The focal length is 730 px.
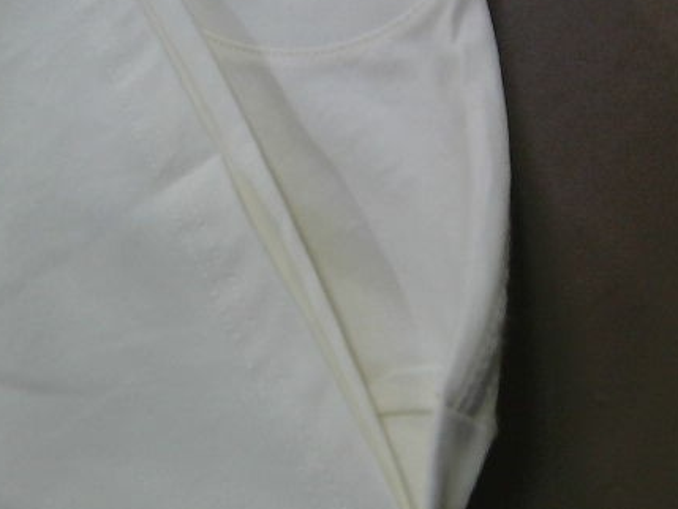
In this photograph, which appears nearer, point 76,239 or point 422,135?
point 422,135

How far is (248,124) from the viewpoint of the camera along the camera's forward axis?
0.225 m

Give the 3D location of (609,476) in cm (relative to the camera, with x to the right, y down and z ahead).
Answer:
(7.5, 6.1, 20.5)

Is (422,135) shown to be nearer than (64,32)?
Yes

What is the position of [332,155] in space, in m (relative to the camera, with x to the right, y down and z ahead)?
(-0.002, -0.030, 0.220)

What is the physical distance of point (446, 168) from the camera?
0.693 ft

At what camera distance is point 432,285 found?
0.681ft

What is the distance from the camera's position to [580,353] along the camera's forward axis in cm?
20.7

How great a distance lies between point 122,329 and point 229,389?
4.0 centimetres

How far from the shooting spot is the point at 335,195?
0.720 feet

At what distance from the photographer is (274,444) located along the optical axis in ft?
0.718

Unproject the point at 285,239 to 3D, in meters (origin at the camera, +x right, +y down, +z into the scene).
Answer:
(-0.016, -0.005, 0.220)

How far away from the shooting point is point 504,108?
8.34 inches

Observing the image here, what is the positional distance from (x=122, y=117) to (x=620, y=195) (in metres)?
0.155

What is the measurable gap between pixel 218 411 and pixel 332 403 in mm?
37

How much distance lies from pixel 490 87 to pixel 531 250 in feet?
0.161

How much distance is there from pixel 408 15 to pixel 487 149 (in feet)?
0.158

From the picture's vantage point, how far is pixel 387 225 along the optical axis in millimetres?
215

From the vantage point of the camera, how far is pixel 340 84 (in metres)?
0.220

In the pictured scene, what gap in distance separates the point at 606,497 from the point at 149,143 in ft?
0.561
